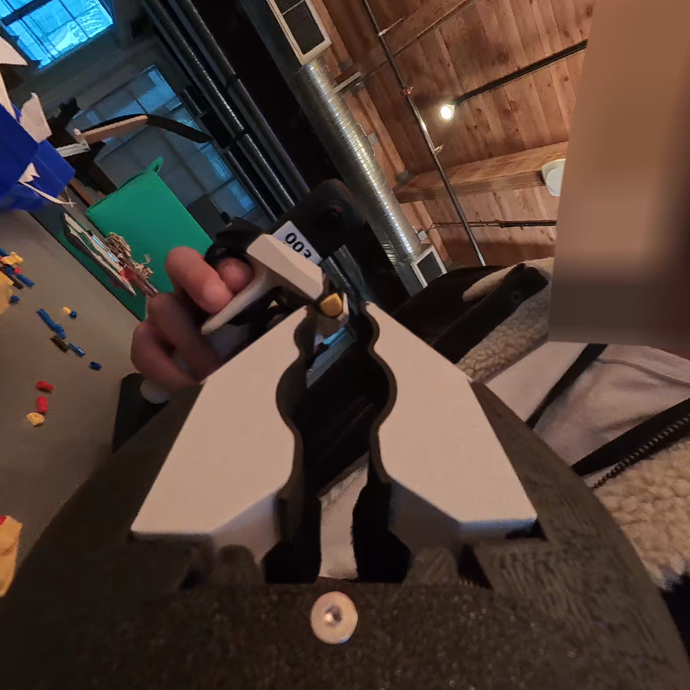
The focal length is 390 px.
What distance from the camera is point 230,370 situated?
0.323ft

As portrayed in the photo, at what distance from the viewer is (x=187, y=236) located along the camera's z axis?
1.356m

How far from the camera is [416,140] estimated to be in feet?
13.366

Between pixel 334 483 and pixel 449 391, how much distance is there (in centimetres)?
25.6

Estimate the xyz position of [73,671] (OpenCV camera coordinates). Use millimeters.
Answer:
(-31, 37, 45)

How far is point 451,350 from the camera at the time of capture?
345 mm

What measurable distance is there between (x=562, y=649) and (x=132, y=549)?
0.061 meters

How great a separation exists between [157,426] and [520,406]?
0.251 meters

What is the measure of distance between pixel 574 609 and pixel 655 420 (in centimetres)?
21.7

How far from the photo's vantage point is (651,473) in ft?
0.661

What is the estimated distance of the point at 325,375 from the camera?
383 millimetres

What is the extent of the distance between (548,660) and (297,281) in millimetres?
139

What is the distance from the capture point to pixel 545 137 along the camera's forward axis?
299.3cm

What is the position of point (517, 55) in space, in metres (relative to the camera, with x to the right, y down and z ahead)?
(1.186, -2.001, 2.731)

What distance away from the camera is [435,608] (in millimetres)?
51

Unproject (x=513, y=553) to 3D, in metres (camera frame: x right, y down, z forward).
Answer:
(0.026, 0.032, 0.061)

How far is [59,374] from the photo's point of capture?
31.2cm
